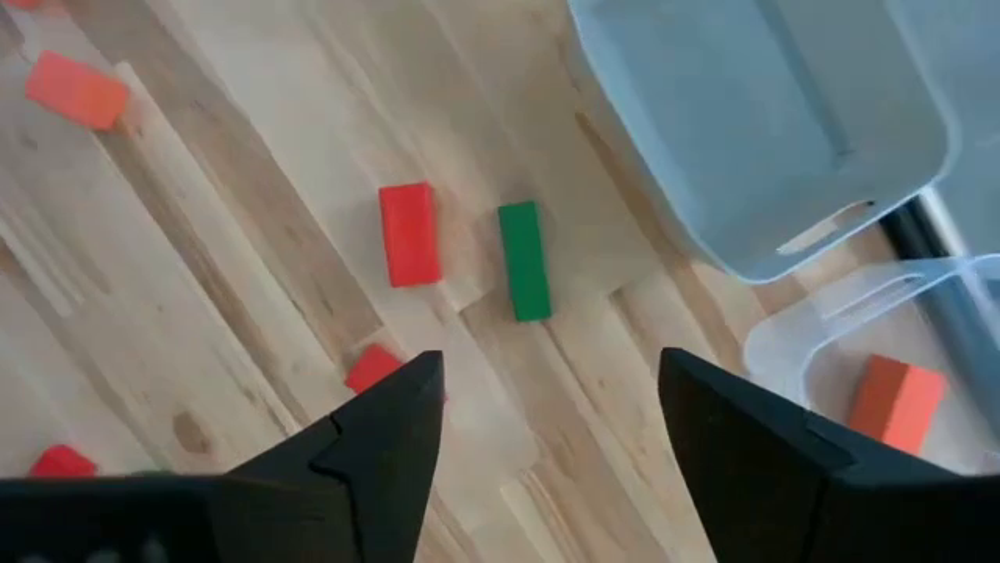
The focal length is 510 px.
### If things can only be pushed rightward in the camera's view, which of the orange block at (900, 393) or the green block at (519, 216) should be pushed to widen the gap between them?
the orange block

### Two claims: the orange-red block at (408, 224) is to the left of the orange block at (900, 393), or the orange-red block at (408, 224) is to the right of the orange block at (900, 393), from the camera's view. Which direction appears in the false claim: left or right?
right

### Discarding the one that sits higher in the picture, which of the green block at (519, 216) or the orange block at (900, 393) is kept?
the orange block

### Cropping slivers off the image's lower edge, which object is lost sooner, the green block at (519, 216) or the orange block at (900, 393)?
the orange block

